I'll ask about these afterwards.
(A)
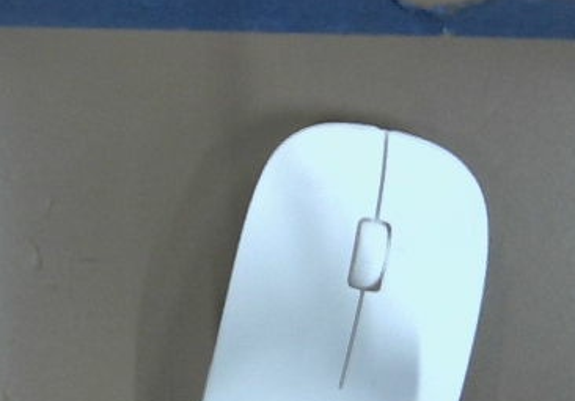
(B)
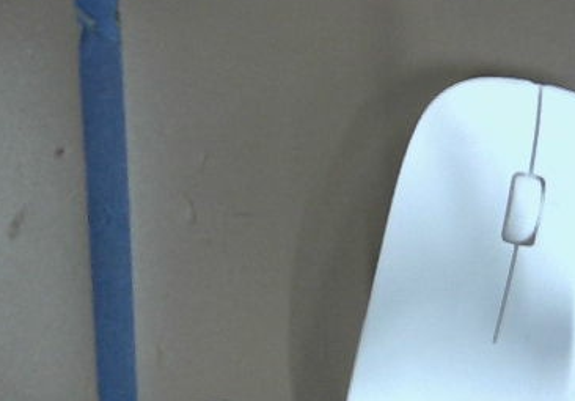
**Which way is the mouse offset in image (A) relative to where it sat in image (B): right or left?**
left

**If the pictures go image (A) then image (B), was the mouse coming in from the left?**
yes

